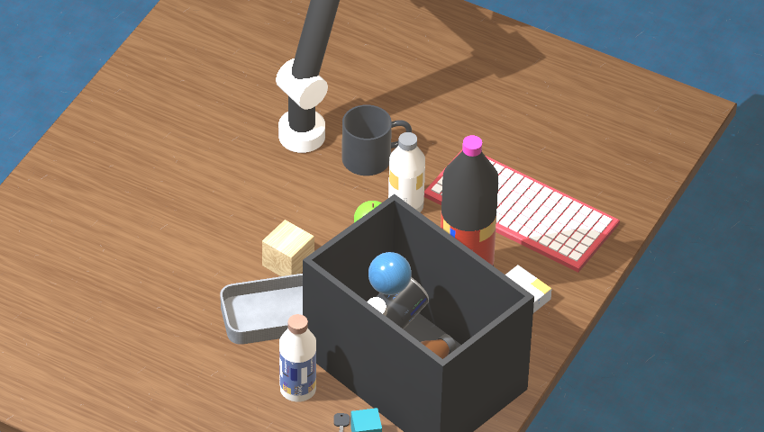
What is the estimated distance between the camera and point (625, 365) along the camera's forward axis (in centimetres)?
602.0

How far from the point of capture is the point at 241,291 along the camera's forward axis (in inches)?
207.58

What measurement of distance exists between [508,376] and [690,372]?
1000mm

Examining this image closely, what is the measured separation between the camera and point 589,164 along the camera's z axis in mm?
5496

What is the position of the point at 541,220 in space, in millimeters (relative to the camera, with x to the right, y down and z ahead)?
(262, 8, 5387)

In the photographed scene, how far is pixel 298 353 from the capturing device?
505.2cm

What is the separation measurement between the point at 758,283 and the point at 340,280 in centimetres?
127.9

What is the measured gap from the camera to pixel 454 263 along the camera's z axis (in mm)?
5098

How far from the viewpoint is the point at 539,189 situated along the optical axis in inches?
213.82

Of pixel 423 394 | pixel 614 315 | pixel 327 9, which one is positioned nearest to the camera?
pixel 423 394

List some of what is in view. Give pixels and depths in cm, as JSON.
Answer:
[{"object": "cube", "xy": [286, 249], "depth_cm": 527.2}, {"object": "bottle", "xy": [471, 199], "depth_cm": 512.2}]

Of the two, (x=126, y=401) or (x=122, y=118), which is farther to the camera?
(x=122, y=118)

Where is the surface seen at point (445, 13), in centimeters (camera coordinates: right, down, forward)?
(11.1, -35.3, 574.0)

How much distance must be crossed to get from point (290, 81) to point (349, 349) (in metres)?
0.549

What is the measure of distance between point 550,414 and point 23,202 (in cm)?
110.3

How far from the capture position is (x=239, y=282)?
530.3cm

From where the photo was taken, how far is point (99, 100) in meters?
5.581

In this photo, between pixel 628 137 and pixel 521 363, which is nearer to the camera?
pixel 521 363
